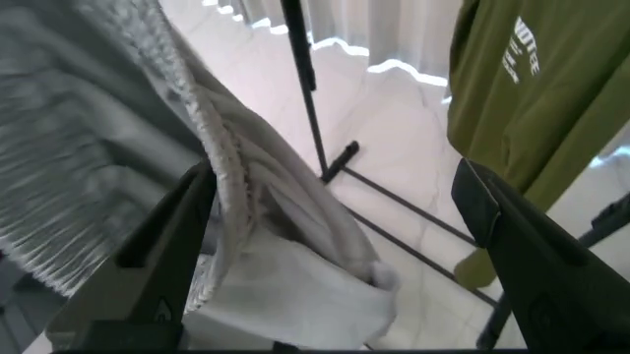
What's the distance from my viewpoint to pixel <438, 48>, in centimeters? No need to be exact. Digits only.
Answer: 135
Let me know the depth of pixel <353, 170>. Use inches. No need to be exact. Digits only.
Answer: 50
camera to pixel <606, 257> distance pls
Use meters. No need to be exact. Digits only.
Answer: 0.98
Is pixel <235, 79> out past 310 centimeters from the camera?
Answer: no
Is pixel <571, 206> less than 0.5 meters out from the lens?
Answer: no
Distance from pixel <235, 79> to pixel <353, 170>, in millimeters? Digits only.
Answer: 885
